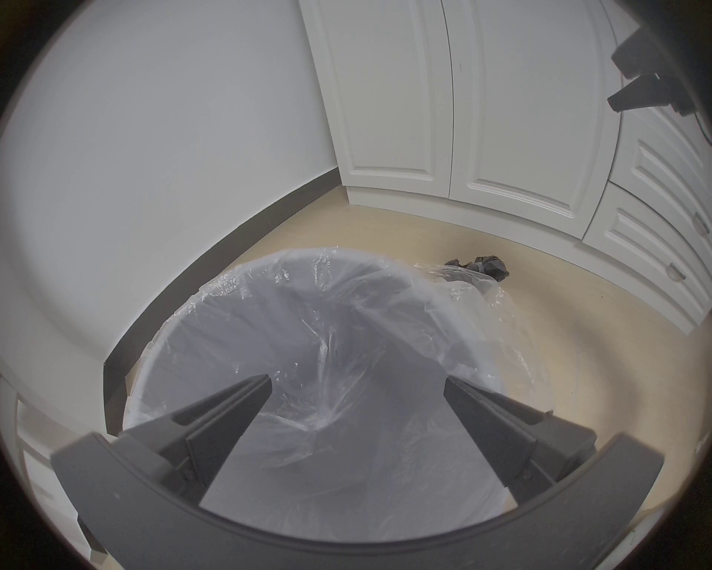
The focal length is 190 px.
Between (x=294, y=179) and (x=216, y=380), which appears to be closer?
(x=216, y=380)

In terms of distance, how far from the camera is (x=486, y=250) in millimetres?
461

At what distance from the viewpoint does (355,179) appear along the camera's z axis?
25.26 inches

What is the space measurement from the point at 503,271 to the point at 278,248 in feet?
2.07

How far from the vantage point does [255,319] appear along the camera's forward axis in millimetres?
162

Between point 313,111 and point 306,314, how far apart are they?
936 millimetres

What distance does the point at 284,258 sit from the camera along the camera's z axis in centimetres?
14.4

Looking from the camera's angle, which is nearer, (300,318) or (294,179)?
(300,318)

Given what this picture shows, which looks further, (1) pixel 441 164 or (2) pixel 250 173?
(2) pixel 250 173

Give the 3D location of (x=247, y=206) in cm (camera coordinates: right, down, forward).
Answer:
(-40.3, -29.0, 60.7)

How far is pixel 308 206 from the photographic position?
0.83 m

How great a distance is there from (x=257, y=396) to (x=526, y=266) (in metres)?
0.60

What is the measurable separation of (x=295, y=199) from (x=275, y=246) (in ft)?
0.89

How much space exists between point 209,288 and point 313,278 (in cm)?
9.0

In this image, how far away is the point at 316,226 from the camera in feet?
2.24

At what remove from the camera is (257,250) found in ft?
2.12

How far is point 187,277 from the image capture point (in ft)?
1.63

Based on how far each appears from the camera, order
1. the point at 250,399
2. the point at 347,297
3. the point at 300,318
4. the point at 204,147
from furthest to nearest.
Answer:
the point at 204,147 > the point at 300,318 > the point at 347,297 > the point at 250,399

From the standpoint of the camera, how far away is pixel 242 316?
15.6 centimetres

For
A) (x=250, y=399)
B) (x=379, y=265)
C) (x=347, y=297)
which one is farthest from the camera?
(x=347, y=297)

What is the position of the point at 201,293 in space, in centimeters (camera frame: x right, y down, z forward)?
(-13.0, 0.7, 13.2)

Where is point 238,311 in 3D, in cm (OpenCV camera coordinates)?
(-10.6, 2.3, 15.3)

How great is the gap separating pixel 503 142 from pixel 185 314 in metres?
0.63
